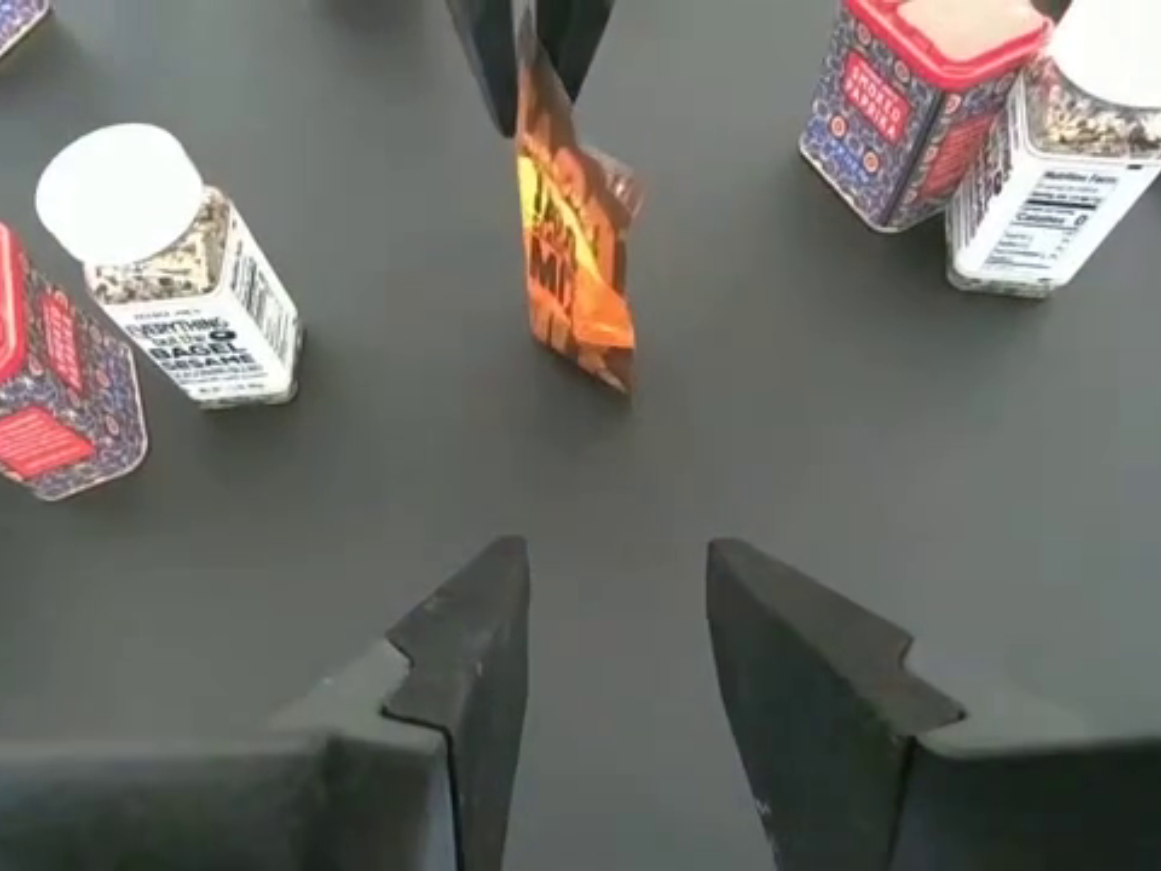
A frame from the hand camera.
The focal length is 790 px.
If an object sitting exactly at the photo's centre swapped places with the white-lidded jar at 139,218, which way would that object move, left or right? left
If the white-lidded jar were turned to face toward the brown packet at 579,189, which way would it face in the image, left or right? right
